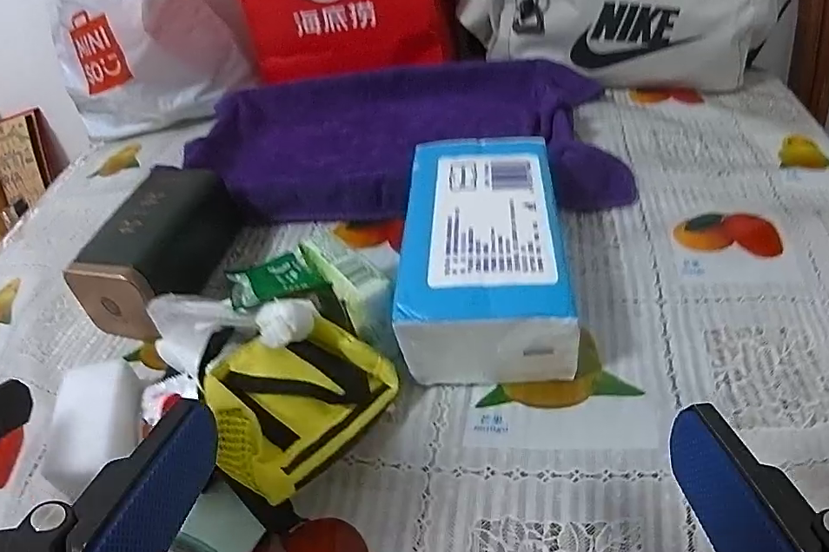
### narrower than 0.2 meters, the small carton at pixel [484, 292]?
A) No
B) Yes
B)

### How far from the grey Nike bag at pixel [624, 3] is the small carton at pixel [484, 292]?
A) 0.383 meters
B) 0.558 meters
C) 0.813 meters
A)

